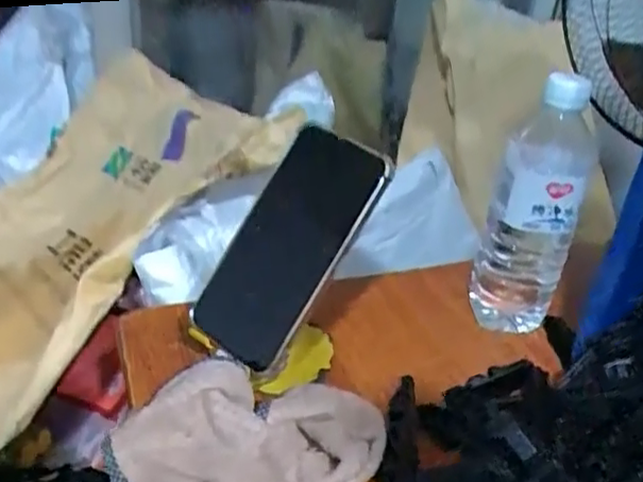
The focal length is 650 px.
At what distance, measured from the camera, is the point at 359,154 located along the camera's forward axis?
1.403 feet

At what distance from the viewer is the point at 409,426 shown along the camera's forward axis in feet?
1.381

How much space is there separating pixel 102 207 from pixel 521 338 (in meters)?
0.685

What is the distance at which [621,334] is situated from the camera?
44.1cm

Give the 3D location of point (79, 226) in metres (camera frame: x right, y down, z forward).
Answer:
(-0.388, -0.023, 1.041)

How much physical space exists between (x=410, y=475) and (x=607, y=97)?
53.6 centimetres

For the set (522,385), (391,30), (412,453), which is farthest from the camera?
(391,30)

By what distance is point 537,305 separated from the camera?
0.548 metres

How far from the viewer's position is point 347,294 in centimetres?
57.6

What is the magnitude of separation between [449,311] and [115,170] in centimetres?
66.9

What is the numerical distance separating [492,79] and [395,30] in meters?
0.639

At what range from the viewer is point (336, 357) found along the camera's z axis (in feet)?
1.639

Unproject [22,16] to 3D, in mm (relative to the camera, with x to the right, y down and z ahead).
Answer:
(-504, -379, 1096)

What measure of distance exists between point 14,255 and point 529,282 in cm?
82.5

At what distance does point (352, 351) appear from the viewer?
51.8 centimetres

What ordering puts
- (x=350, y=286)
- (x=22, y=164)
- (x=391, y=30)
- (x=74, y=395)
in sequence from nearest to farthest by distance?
(x=350, y=286) → (x=74, y=395) → (x=22, y=164) → (x=391, y=30)

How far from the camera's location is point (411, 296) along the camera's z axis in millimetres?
581

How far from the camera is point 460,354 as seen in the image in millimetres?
545

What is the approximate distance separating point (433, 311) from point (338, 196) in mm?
178

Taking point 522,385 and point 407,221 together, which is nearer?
point 522,385

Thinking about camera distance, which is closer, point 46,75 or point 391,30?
point 46,75

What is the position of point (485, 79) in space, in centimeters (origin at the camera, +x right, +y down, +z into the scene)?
(28.1, -27.8, 111.4)

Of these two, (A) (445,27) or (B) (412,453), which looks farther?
(A) (445,27)
